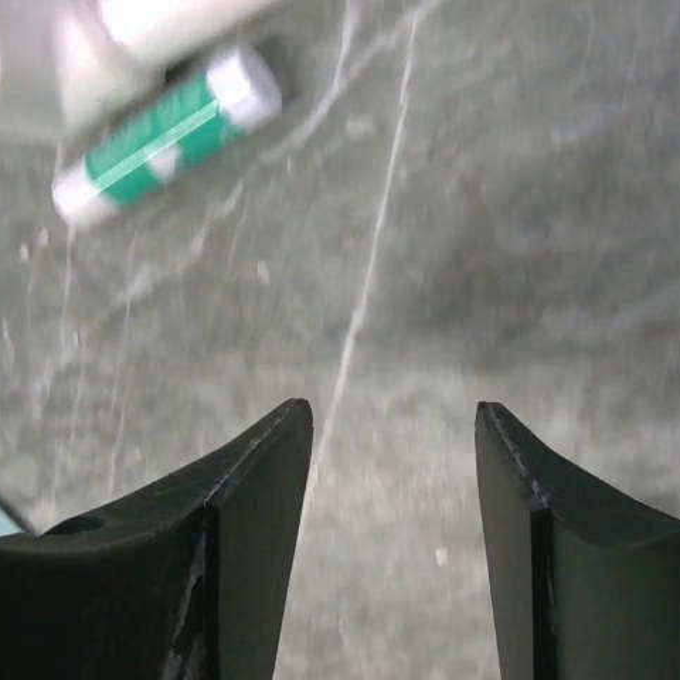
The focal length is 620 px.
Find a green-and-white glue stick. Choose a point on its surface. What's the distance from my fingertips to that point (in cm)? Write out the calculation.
Where the fingertips would meet: pixel (393, 414), depth: about 14.9 cm
Green-and-white glue stick: pixel (228, 99), depth: about 16.8 cm
Forward = object depth - fingertip depth = 16.8 - 14.9 = 1.9 cm
Right of the fingertips: about -4.6 cm
Down from the fingertips: about -8.4 cm
Straight-line distance = sqrt(forward^2 + right^2 + down^2) = sqrt(1.9^2 + (-4.6)^2 + (-8.4)^2) = 9.8 cm
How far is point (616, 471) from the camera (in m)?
0.182
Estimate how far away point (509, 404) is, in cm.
18.6
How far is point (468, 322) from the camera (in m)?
0.184
